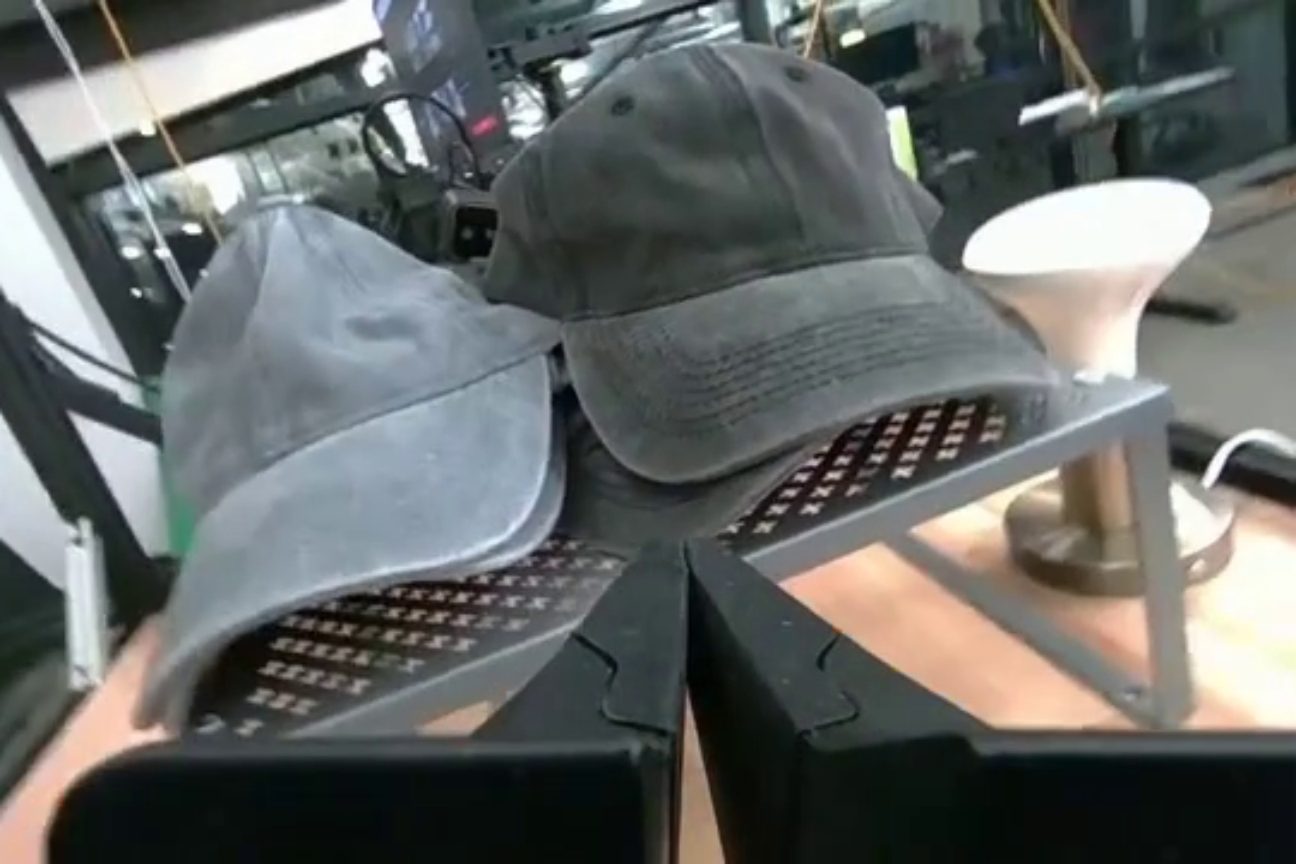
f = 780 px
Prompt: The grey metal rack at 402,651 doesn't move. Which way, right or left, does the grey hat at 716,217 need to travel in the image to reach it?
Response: left

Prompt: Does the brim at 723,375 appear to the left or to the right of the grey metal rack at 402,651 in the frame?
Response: right

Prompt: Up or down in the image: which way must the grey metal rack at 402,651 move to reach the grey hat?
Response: up

